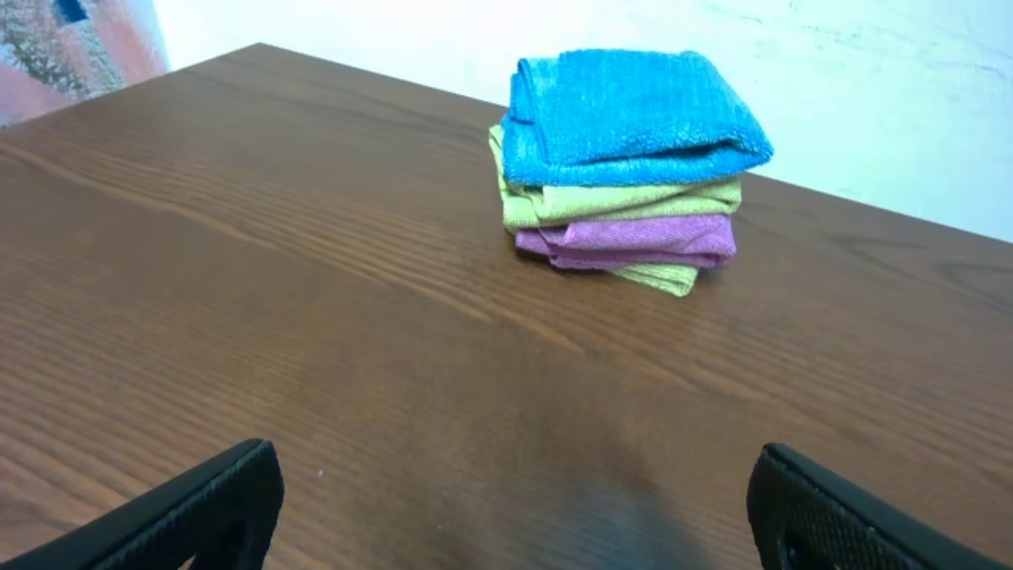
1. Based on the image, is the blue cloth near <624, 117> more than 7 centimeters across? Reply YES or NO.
YES.
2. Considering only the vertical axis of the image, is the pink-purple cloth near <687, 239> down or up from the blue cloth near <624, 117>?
Down.
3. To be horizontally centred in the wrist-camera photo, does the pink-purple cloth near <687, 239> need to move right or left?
Left.
